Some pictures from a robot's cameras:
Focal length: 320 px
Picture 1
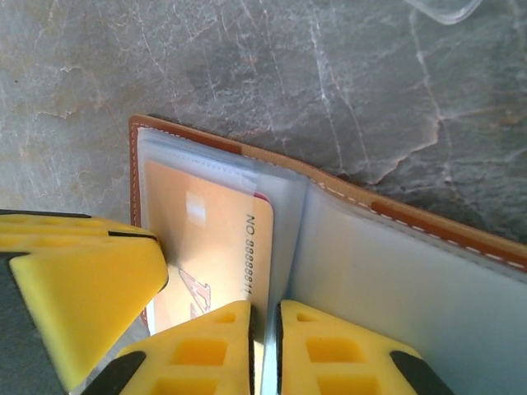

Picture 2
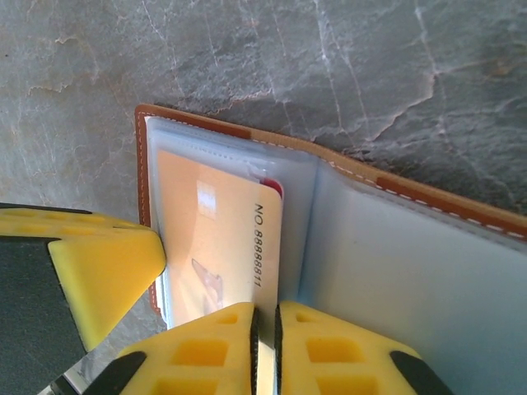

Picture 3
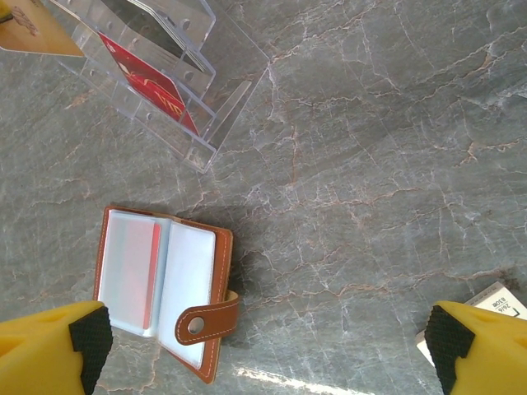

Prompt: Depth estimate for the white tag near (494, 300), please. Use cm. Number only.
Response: 16.1

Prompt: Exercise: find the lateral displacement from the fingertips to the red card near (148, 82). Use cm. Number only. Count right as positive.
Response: -8.0

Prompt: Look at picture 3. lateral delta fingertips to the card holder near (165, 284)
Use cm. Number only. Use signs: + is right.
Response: -8.1

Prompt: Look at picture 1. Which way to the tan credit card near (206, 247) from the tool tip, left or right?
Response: left

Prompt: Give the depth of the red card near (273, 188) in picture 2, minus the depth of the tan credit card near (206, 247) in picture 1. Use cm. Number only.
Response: -2.3

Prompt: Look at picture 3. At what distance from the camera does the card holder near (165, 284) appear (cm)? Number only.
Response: 25.4

